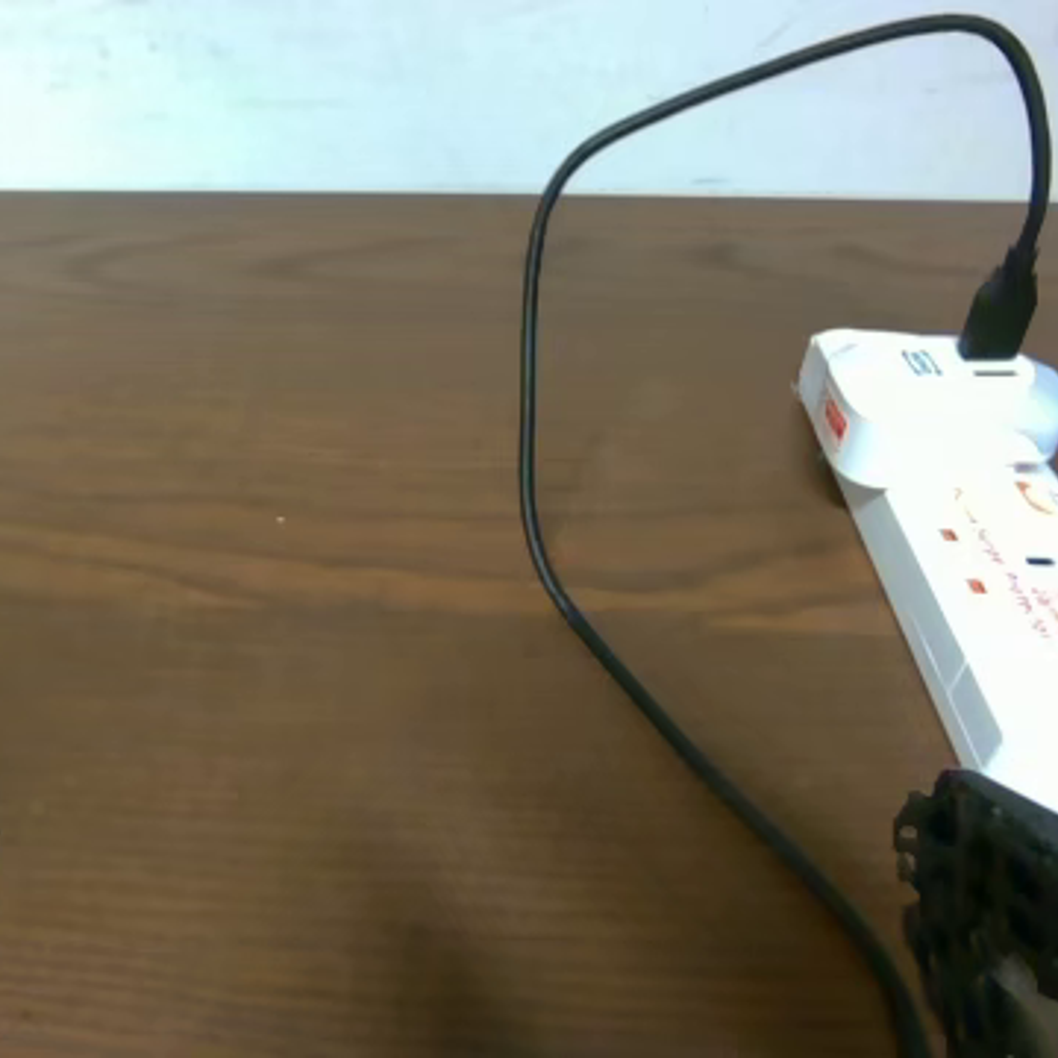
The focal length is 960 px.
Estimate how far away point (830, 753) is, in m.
0.255
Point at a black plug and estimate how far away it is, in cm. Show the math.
Position in the image: (1003, 307)
Endpoints: (984, 359), (1023, 251)
Span in pixels = √((1023 - 984)² + (359 - 251)²) = 115 px
Actual span ≈ 3.3 cm
Depth = focal length · actual span / span in pixels = 960 · 3.3 / 115 = 27.5 cm
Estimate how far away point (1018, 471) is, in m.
0.301
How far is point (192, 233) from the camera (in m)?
0.530
